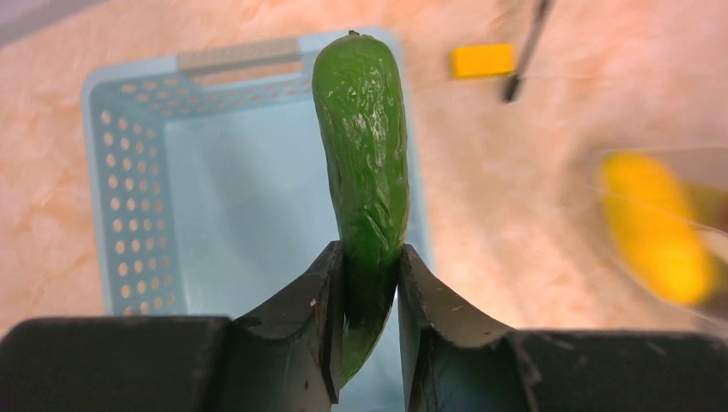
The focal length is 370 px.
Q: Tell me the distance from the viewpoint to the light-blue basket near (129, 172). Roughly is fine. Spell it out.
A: two hundred sixty-eight millimetres
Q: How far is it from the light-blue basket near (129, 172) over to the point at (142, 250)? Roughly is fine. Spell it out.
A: fifty-eight millimetres
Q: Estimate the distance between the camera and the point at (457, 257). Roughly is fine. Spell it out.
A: three hundred twenty millimetres
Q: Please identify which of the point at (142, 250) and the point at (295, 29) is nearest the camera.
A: the point at (142, 250)
